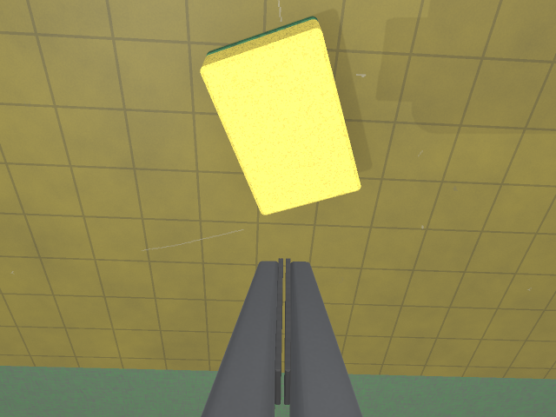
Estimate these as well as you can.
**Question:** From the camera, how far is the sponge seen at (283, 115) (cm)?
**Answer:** Its depth is about 22.1 centimetres.

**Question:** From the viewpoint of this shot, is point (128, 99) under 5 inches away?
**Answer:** nope

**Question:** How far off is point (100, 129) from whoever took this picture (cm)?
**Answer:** 25.5 centimetres from the camera.

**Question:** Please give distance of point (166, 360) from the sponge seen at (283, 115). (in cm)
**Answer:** Somewhere around 26.7 centimetres.

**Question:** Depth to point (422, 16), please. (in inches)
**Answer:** Maybe 8.7 inches.

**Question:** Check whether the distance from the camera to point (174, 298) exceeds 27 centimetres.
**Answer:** yep

